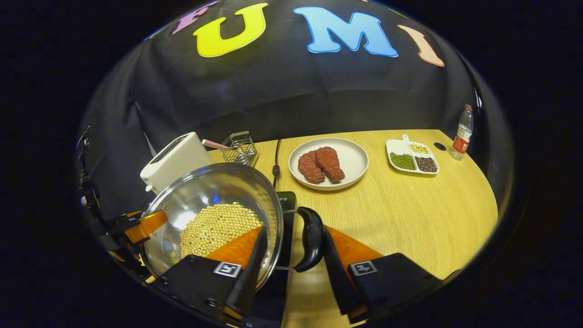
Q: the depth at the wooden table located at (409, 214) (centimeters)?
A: The range from the camera to the wooden table located at (409, 214) is 21.3 cm.
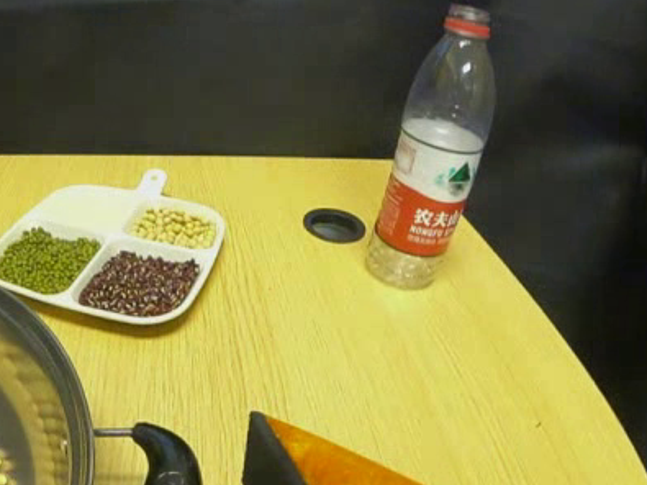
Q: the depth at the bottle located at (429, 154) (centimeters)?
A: The range from the camera to the bottle located at (429, 154) is 36.3 cm.
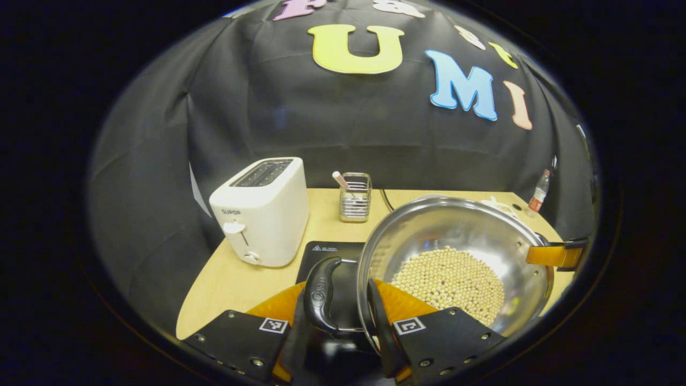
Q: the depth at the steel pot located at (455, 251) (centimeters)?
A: The range from the camera to the steel pot located at (455, 251) is 21.4 cm.
